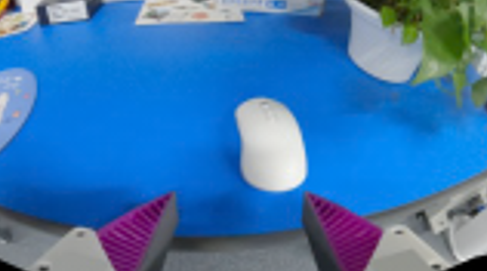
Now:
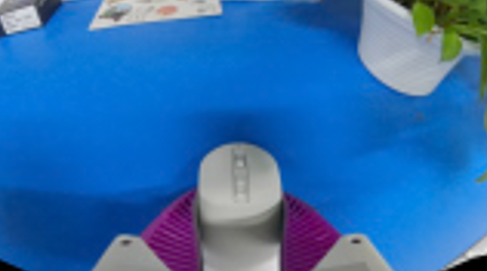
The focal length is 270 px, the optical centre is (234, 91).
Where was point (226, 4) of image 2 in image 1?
[247, 14]
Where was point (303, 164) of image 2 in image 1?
[307, 116]
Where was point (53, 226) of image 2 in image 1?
[115, 155]
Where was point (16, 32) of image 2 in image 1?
[61, 22]
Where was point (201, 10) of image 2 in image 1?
[228, 17]
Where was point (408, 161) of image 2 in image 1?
[385, 122]
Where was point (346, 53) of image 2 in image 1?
[339, 52]
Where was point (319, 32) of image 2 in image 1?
[318, 37]
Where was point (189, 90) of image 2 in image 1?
[224, 69]
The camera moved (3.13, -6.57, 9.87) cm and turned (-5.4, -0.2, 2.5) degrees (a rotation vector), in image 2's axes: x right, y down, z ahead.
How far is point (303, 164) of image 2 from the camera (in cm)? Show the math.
Match in image 1: (307, 116)
Lens distortion: small
With the camera's turn undone = (307, 116) rotated by (5.4, 0.2, -2.5) degrees = (308, 87)
Disparity in y = 87 - 164 = -77 px
Pixels from centre = 87 - 91 = -4 px
Depth = (focal length × move down - pixels from centre × move ahead) / disparity = (270 × (-6.57) - (-4) × 9.87) / (-77) = (-1773.9 - (-39.48)) / (-77) = -1734.42 / (-77) = 22.5 cm
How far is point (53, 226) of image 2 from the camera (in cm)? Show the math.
Match in image 1: (115, 155)
Lens distortion: too large to triangulate
Depth by eye ≈ 16.6 cm
